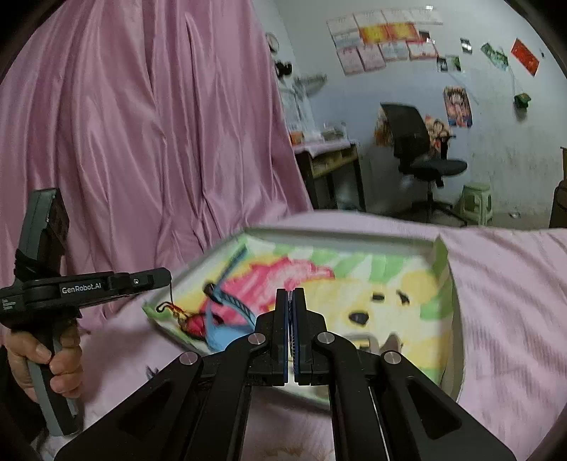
Question: So which is further, the spot at (464, 192) or the spot at (233, 250)?
(A) the spot at (233, 250) (B) the spot at (464, 192)
Answer: B

Question: So which is further, the spot at (404, 295) or the spot at (102, 215)?
(A) the spot at (102, 215) (B) the spot at (404, 295)
Answer: A

Question: So which is further, the spot at (386, 301) or the spot at (449, 134)?
(A) the spot at (386, 301) (B) the spot at (449, 134)
Answer: B

Question: What's the distance to the spot at (257, 115) from the camera position?
(A) 97 centimetres (B) 45 centimetres
Answer: A

Question: Q: distance between the spot at (233, 250) and the spot at (386, 301)?
(A) 51 centimetres (B) 15 centimetres (C) 28 centimetres
Answer: C

